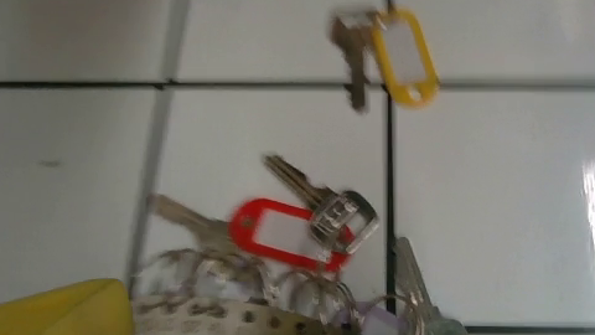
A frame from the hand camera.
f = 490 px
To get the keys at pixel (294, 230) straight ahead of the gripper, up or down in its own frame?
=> down
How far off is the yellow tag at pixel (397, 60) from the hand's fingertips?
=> ~14 centimeters
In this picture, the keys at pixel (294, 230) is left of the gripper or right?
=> left
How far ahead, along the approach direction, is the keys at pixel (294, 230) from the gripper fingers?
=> ~9 centimeters
